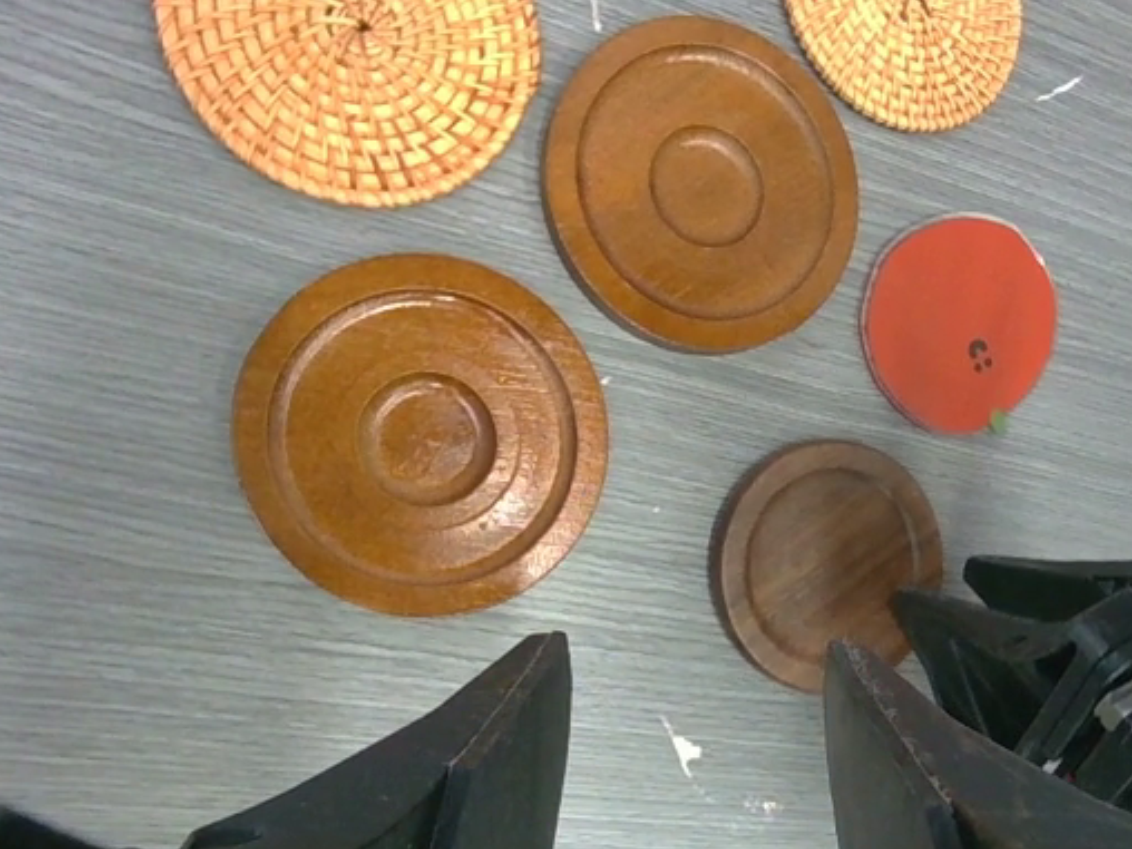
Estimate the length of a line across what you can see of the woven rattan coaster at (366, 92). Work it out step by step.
True size ≈ 9.6 cm
Edges: (190, 102), (529, 102)
Size in the image = 529 - 190 = 339 px
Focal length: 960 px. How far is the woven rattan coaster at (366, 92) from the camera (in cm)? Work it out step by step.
Distance = focal length × true size / size in the image = 960 × 9.6 / 339 = 27.2 cm
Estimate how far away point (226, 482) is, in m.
0.278
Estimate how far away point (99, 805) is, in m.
0.269
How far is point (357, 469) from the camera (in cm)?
28.4
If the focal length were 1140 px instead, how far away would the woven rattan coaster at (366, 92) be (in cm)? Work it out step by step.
Distance = focal length × true size / size in the image = 1140 × 9.6 / 339 = 32.3 cm
